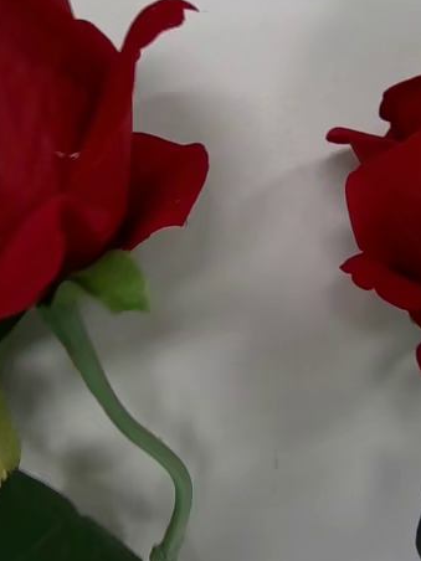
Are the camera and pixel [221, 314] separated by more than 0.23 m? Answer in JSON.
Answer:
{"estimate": false}
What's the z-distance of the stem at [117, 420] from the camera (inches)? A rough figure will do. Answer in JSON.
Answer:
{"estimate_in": 5}
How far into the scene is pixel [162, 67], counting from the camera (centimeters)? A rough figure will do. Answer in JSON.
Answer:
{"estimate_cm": 13}
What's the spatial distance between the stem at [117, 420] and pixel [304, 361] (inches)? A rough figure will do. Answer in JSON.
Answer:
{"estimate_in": 2}
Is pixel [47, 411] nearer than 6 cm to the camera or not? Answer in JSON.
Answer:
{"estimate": false}
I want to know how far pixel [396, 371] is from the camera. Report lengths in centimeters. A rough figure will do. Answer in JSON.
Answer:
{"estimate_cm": 15}
